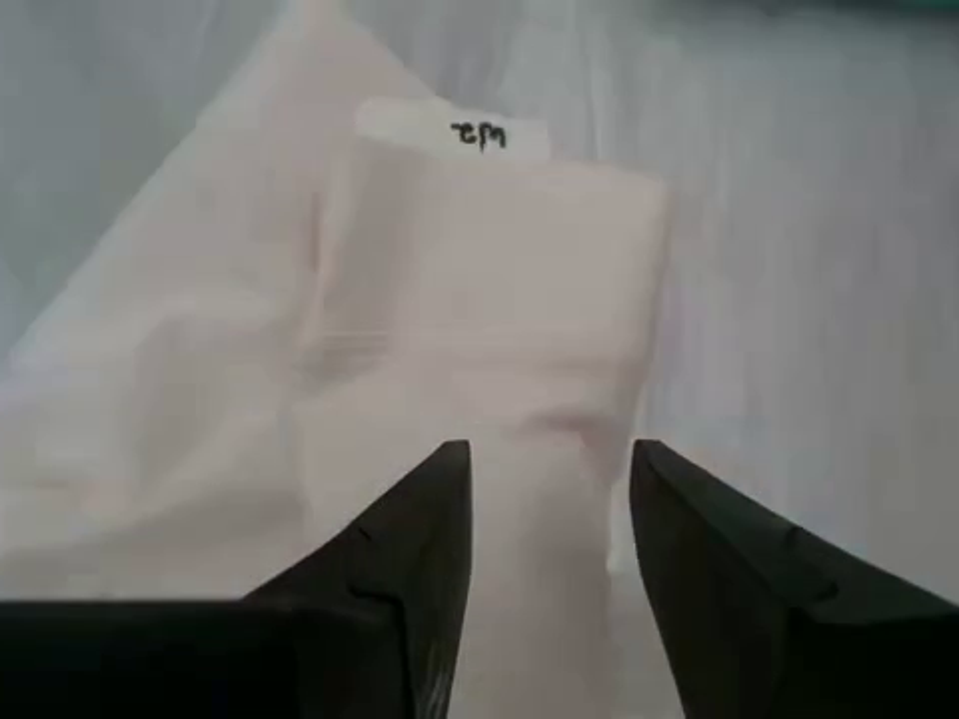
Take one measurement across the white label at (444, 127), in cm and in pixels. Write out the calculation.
True size ~ 5.3 cm
Edge pixels: (359, 109), (549, 151)
Size in pixels = sqrt((549 - 359)**2 + (151 - 109)**2) = 195 px
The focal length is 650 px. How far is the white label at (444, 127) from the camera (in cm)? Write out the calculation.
Depth = focal length * true size / size in pixels = 650 * 5.3 / 195 = 17.7 cm
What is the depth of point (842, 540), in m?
0.167
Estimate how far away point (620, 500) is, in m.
0.160
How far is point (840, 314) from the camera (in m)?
0.184
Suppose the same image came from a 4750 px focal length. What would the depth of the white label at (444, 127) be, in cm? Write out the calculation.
Depth = focal length * true size / size in pixels = 4750 * 5.3 / 195 = 129.1 cm
